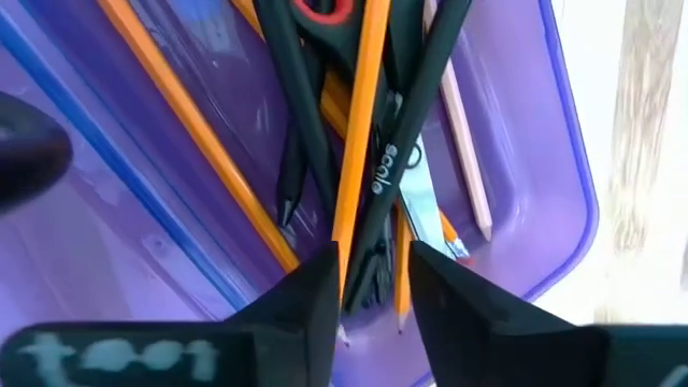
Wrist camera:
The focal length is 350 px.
[request] how far sideways is the orange pencil at x=360, y=119 from the tool tip
Report lengths in mm.
[reply] Left 6 mm
[request] The gripper should point straight at the black pen at x=378, y=187. How far must it move in each in-plane direction in mm?
[reply] Right 1 mm; up 16 mm
[request] Teleop check — nudging the hand 30 mm forward, would it still be short of the orange pencil at x=360, y=119? Return a boolean.
[reply] False
[request] Find how much the orange pencil at x=360, y=119 is above or below the end effector axis, per the wrist camera. Report lengths in mm.
[reply] Up 41 mm
